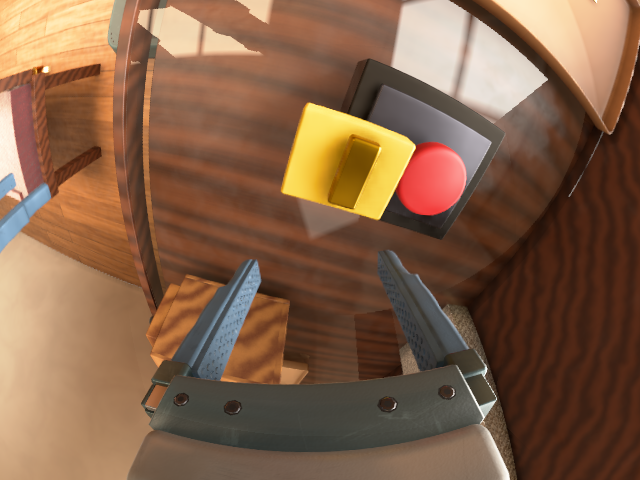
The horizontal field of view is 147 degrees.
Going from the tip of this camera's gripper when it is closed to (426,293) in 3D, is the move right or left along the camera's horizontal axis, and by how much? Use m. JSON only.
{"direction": "right", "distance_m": 0.051}

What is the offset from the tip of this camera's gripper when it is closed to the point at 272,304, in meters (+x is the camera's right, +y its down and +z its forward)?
(-0.074, 0.085, 0.217)

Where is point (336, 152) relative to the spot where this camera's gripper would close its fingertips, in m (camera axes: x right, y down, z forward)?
(0.010, -0.062, -0.048)

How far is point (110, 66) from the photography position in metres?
0.700

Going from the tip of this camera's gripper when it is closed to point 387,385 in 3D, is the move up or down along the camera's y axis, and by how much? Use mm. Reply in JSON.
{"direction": "down", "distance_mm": 18}

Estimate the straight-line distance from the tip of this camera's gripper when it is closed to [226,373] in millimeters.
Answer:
222

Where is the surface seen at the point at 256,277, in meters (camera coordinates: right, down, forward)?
(-0.042, 0.025, 0.159)

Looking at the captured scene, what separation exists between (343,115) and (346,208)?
5.2 cm

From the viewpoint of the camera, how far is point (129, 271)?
62.34 inches

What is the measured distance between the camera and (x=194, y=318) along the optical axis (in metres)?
0.318

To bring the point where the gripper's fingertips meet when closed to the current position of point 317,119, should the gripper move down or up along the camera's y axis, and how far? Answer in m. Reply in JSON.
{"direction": "up", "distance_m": 0.075}

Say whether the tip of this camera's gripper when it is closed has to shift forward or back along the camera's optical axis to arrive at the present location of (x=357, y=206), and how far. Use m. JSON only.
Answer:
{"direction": "back", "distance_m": 0.028}

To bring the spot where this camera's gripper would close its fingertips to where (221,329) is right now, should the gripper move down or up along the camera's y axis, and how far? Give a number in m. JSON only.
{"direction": "down", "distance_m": 0.021}

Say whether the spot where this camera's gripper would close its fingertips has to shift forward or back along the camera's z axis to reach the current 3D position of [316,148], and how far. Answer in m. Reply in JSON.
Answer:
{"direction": "back", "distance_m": 0.049}

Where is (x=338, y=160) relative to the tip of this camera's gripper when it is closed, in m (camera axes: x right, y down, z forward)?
(0.011, -0.058, -0.045)

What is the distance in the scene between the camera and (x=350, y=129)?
0.367ft

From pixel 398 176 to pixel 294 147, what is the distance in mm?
57

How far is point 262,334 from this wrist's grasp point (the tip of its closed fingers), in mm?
223

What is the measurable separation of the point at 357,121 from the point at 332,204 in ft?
0.157

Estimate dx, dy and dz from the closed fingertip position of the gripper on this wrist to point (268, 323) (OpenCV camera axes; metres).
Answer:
(-0.076, 0.107, 0.188)
